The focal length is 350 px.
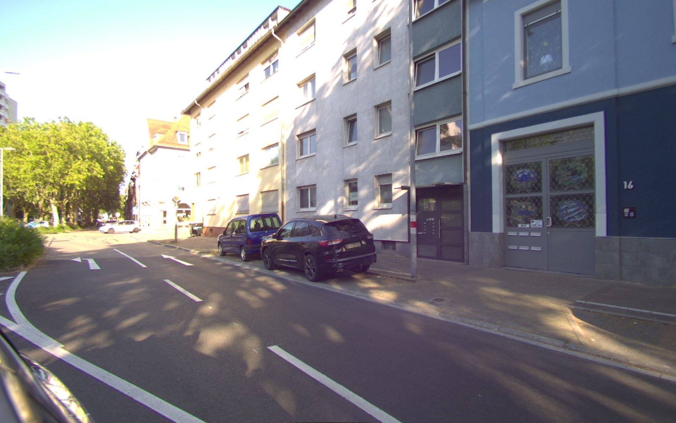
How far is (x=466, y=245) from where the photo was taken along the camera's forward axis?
35.2ft

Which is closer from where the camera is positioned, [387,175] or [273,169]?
[387,175]

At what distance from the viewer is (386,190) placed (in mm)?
13909

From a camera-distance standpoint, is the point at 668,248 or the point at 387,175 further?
the point at 387,175

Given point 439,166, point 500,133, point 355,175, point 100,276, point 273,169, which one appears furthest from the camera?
point 273,169

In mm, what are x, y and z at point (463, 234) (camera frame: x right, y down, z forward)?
(4152, 748, 11167)

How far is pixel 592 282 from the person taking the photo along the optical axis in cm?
764

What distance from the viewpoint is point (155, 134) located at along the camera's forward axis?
50.3 meters

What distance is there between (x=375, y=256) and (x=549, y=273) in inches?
173

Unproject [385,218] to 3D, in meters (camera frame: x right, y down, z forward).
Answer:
(2.04, 0.29, 13.64)

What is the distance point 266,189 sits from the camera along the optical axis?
2202 cm

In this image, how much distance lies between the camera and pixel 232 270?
451 inches

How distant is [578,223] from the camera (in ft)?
28.4

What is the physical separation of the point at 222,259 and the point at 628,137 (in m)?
13.7

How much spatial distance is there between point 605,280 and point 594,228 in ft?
4.13

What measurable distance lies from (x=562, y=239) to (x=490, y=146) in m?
3.13

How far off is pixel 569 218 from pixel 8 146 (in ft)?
182

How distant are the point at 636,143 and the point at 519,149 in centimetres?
257

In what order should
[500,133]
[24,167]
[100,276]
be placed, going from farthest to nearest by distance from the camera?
1. [24,167]
2. [500,133]
3. [100,276]

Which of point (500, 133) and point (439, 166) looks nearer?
point (500, 133)

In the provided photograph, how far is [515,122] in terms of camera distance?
9.68 meters

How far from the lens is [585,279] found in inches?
316

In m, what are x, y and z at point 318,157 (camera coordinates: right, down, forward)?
(-0.68, -2.51, 17.26)
